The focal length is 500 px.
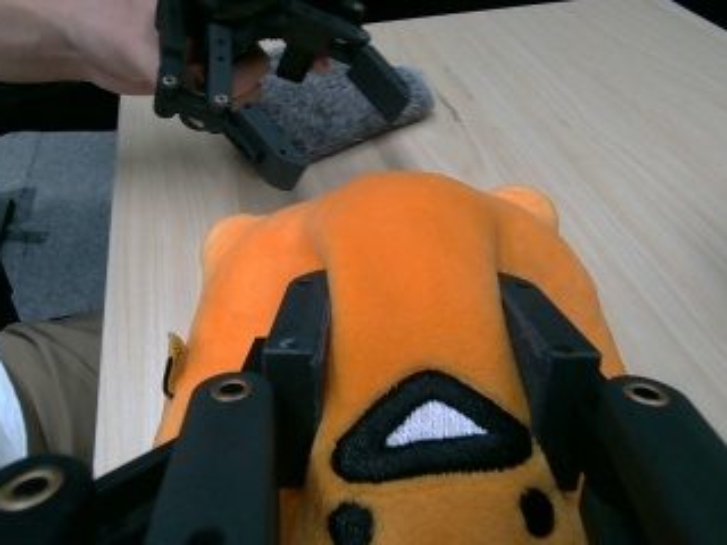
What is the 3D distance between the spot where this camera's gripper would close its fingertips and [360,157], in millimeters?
266

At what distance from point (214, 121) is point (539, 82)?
12.81 inches

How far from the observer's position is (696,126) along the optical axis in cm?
39.4

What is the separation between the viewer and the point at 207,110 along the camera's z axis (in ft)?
0.725

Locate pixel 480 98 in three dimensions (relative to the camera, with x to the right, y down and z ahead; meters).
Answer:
(0.099, -0.147, 0.418)

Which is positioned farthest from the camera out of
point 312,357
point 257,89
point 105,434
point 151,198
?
point 151,198

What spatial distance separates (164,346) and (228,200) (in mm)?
115

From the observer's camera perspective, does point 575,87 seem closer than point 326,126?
No

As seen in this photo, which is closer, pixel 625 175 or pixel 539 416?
pixel 539 416

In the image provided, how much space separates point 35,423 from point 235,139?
230 mm

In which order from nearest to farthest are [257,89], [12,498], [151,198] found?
[12,498], [257,89], [151,198]

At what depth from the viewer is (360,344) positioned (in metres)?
0.082

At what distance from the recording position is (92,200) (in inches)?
52.11

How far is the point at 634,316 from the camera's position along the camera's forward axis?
0.268m

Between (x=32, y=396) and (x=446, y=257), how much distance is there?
330 mm

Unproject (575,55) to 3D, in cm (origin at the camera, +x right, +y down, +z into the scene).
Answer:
(20.4, -20.9, 47.4)

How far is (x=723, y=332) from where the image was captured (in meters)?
0.261

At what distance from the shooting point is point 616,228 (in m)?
0.314

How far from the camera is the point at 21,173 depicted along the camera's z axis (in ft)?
4.579

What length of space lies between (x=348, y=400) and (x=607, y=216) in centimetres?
29.9

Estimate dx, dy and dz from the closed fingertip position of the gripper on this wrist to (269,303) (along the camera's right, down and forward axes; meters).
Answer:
(-0.030, 0.001, 0.002)

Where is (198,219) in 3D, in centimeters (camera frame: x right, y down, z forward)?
(-10.6, -3.4, 31.6)

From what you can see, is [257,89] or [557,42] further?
[557,42]

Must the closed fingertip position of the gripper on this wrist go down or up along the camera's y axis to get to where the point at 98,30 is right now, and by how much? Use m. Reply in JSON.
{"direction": "up", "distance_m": 0.137}

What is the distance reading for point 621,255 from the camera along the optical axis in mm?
298

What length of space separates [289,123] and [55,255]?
1.098 m

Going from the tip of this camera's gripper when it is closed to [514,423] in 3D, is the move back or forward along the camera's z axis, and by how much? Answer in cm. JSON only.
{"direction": "back", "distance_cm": 4.0}
